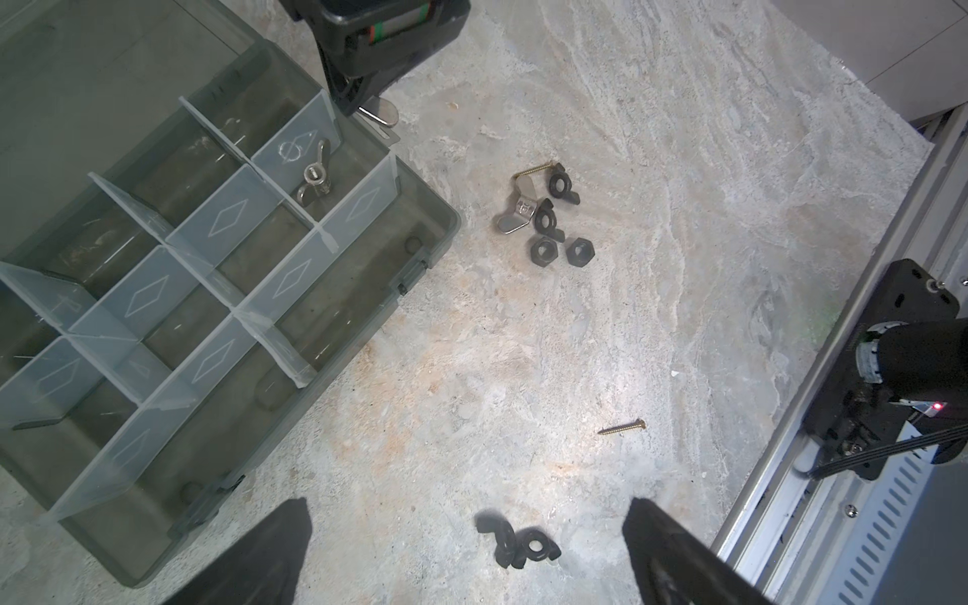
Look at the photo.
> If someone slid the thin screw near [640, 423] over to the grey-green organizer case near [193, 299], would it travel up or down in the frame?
up
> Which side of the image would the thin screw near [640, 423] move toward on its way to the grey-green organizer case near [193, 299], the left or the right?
left
